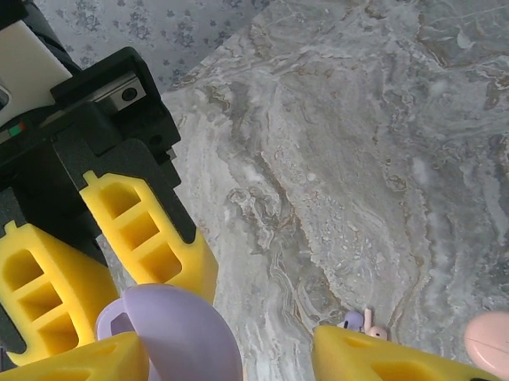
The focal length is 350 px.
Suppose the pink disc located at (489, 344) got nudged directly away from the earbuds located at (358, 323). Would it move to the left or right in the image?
right

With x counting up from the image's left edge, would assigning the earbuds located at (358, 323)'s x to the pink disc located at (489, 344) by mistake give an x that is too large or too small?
too small

